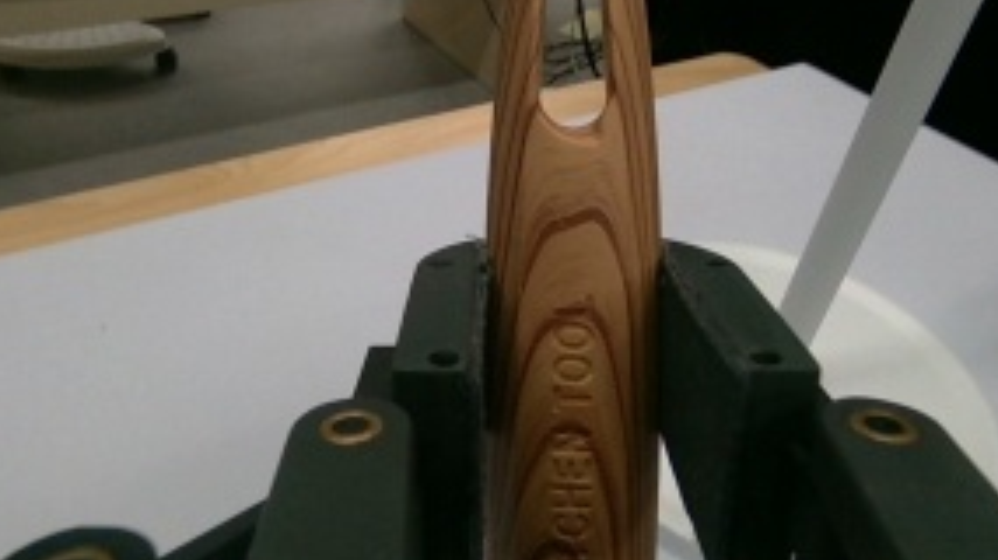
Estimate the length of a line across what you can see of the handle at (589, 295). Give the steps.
True size ≈ 2.1 cm
Edges: (491, 295), (656, 295)
Size in the image = 656 − 491 = 165 px
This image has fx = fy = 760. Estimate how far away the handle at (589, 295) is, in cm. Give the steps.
Depth = focal length × true size ÷ size in the image = 760 × 2.1 ÷ 165 = 9.7 cm
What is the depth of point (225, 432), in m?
0.315
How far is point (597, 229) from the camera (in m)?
0.093
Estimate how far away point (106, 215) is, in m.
0.450
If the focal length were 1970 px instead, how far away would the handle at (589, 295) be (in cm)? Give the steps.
Depth = focal length × true size ÷ size in the image = 1970 × 2.1 ÷ 165 = 25.1 cm
